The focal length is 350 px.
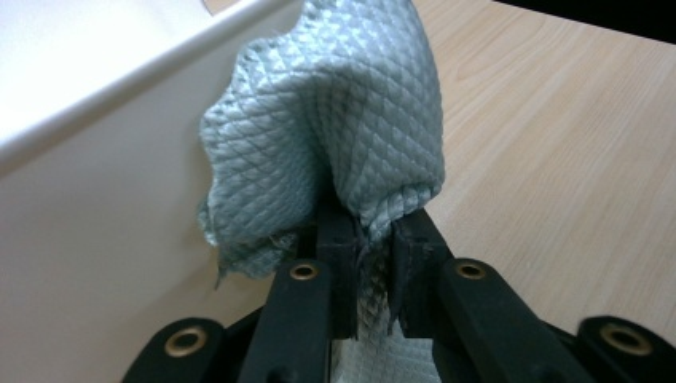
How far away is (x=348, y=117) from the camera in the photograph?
0.262ft

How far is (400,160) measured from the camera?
0.274 feet

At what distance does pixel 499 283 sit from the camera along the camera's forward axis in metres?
0.066

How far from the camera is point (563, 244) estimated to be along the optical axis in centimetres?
18.5

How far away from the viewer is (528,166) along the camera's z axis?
219 millimetres

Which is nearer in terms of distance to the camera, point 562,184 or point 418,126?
point 418,126

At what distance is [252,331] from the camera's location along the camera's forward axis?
6.7 cm

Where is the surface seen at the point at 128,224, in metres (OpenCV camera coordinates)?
(-0.053, 0.008, 0.086)

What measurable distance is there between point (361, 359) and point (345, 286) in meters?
0.030

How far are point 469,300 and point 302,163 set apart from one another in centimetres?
5.1

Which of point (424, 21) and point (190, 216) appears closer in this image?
point (190, 216)

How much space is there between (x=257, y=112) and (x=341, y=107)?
1.9 cm

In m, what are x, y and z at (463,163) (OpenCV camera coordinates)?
(0.082, -0.018, 0.226)

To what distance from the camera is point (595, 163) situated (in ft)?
0.705

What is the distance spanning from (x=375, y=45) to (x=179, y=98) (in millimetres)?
46

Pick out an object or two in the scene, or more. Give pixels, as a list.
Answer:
- white bin (102, 198)

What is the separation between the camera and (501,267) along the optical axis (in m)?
0.182

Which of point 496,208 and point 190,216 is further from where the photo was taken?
point 496,208
